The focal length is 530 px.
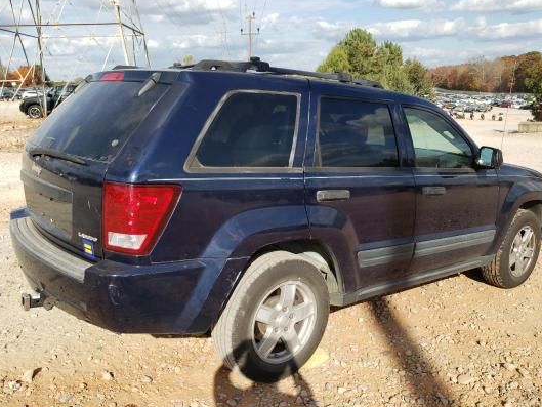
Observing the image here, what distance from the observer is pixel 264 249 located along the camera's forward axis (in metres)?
3.16

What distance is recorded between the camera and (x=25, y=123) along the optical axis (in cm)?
2143

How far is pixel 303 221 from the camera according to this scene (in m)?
3.10

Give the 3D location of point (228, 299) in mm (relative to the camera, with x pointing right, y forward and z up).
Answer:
(-238, 3006, -546)

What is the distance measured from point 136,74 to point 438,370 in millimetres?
2640

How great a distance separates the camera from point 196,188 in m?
2.73

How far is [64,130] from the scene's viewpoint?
325cm

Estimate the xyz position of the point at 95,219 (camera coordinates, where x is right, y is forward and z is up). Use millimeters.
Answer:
(-898, 2755, -85)

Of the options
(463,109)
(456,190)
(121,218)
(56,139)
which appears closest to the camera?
(121,218)

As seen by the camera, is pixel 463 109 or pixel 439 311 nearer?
pixel 439 311

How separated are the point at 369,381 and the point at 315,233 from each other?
3.29ft

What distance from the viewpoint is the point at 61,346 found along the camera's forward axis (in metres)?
3.60

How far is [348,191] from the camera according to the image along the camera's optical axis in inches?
131

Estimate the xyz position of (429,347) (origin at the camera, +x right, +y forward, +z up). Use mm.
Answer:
(1132, 3726, -1022)

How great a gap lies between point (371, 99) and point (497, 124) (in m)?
32.3

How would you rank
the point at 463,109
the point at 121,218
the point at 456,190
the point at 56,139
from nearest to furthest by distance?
the point at 121,218
the point at 56,139
the point at 456,190
the point at 463,109

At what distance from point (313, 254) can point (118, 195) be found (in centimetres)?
136

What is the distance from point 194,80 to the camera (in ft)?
9.47

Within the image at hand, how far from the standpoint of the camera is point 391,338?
384 cm

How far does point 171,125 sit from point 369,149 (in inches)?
57.0

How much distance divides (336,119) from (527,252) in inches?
103

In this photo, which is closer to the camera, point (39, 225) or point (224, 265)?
point (224, 265)
